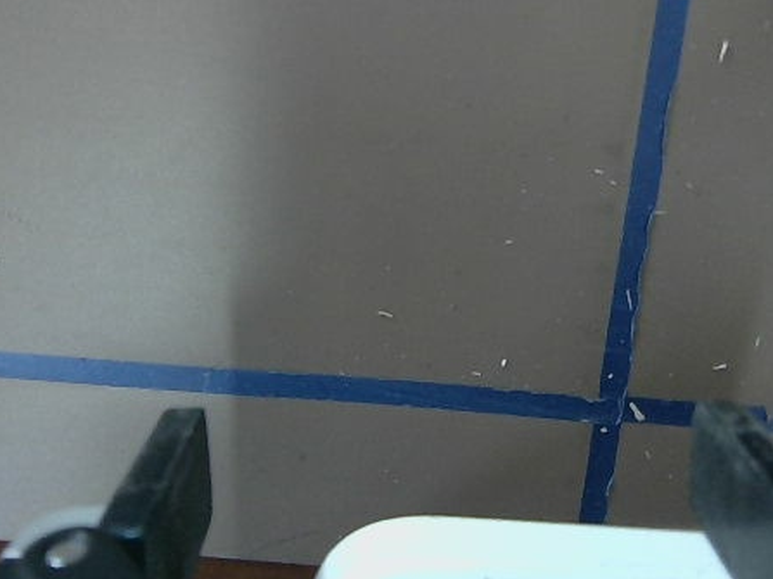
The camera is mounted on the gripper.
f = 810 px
To bring the tool in line with the white bar handle at pixel x=517, y=567, nudge it right.
Measured from the camera, the white bar handle at pixel x=517, y=567 is 0.155 m away.
As shown by the wrist cam, the gripper reaches the white bar handle at pixel x=517, y=567 in aim by moving down.
